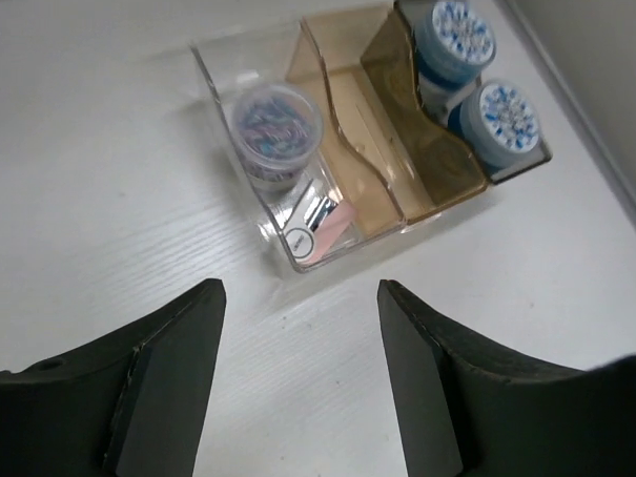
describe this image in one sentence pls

A clear and brown-tinted divided organiser holding lidded round containers and a few small items sits on a pale surface, with two black gripper fingers in the foreground.

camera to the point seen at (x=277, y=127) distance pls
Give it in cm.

26.9 cm

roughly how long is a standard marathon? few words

about 42.2 km

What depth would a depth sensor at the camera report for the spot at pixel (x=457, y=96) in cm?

35.3 cm

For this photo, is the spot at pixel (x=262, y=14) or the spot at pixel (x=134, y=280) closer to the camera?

the spot at pixel (x=134, y=280)

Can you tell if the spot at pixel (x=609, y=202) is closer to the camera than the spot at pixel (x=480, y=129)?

no

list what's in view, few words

divided organiser, round lidded containers, small pink item, black gripper fingers, pale surface

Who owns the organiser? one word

Unknown

